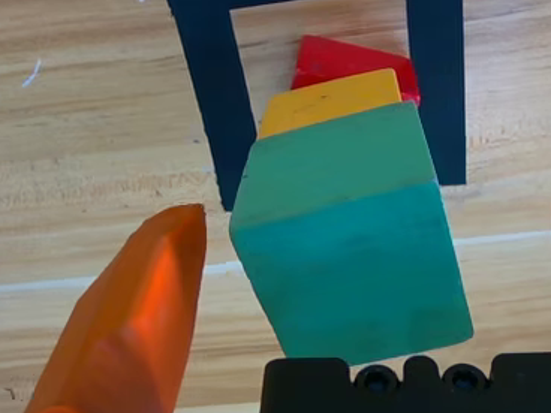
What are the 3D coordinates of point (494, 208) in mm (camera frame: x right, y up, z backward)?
(93, -1, -241)

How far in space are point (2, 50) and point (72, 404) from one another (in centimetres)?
18.0

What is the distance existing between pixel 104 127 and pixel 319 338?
15.1cm

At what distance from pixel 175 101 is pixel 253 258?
0.431 feet

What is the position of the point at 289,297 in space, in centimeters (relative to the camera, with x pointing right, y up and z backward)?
(0.3, -1.8, -11.8)

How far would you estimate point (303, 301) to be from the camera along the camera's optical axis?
4.65 inches

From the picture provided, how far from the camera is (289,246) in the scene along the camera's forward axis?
0.11 meters

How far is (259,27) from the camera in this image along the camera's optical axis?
0.694 feet

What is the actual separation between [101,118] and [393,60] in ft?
0.38

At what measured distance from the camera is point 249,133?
0.769ft

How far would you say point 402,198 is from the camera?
105 millimetres

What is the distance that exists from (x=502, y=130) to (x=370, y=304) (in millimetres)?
135

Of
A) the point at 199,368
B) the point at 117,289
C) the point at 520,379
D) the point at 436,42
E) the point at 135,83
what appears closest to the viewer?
the point at 520,379

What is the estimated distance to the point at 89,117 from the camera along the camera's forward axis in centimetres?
23.8

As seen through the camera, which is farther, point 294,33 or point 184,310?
point 294,33

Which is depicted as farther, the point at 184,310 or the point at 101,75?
the point at 101,75

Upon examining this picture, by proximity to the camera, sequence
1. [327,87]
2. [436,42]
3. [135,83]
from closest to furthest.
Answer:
[327,87], [436,42], [135,83]

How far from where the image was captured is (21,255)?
0.28 meters

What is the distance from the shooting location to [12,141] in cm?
24.7

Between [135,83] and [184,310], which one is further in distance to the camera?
[135,83]

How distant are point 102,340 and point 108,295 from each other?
0.01 metres

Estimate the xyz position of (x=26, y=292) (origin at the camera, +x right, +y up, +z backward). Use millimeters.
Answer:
(-115, -40, -290)

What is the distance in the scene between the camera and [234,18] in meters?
0.21
